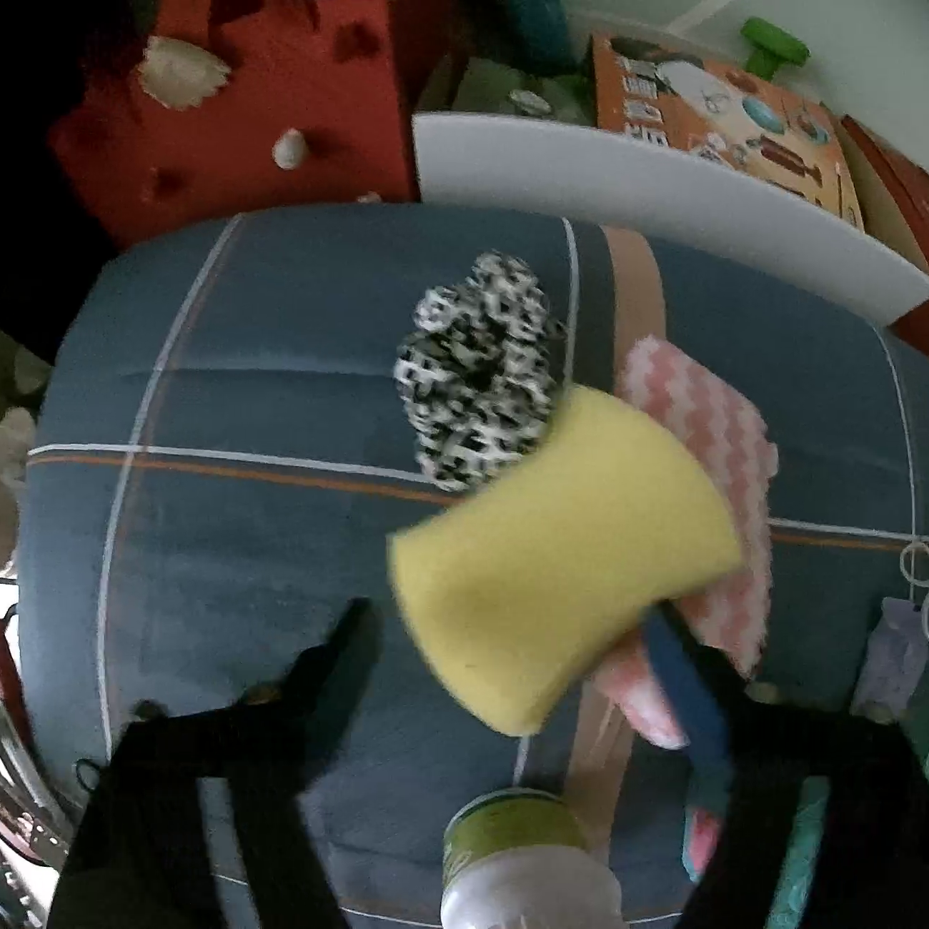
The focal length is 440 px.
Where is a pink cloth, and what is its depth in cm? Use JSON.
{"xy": [667, 385], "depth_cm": 16.1}
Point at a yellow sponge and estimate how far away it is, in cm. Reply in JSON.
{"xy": [517, 585], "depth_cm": 11.8}
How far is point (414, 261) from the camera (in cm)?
19.0
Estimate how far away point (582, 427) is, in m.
0.130
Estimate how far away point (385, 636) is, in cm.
15.4
